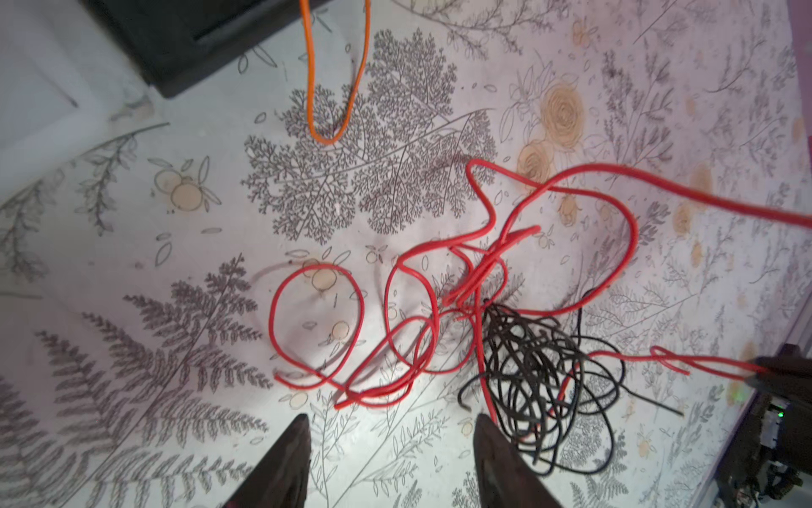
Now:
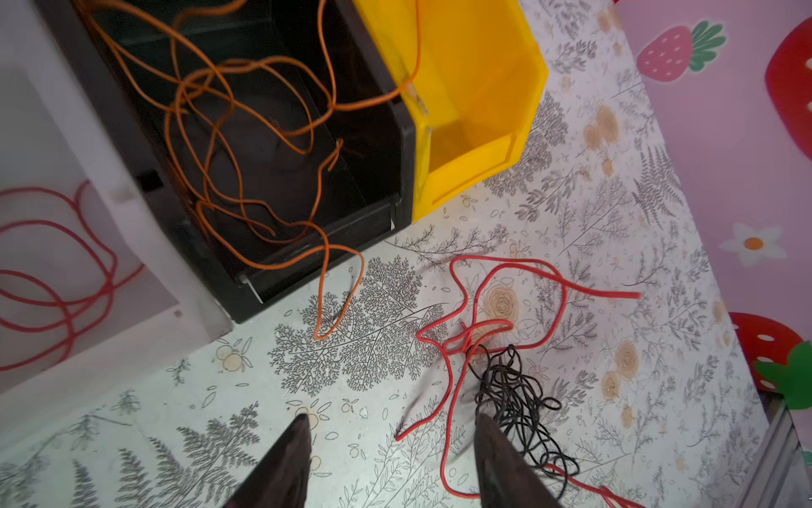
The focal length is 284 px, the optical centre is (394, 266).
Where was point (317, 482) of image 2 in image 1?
[350, 352]
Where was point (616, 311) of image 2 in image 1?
[695, 126]
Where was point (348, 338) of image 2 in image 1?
[361, 160]
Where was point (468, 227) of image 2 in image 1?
out of view
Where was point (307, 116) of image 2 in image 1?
out of view
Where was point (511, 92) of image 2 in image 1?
out of view
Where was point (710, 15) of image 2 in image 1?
out of view
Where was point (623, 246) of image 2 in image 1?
[710, 35]
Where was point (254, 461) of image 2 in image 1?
[256, 333]
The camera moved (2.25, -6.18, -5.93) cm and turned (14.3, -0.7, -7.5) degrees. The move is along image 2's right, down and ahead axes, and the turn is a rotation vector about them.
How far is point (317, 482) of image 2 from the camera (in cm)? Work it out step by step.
In image 1: (350, 352)
Lens distortion: small, but non-square pixels can throw off triangulation
Estimated depth ≈ 18.3 cm
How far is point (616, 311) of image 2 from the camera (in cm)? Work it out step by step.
In image 1: (695, 126)
Lens distortion: small, but non-square pixels can throw off triangulation
Estimated depth ≈ 31.8 cm
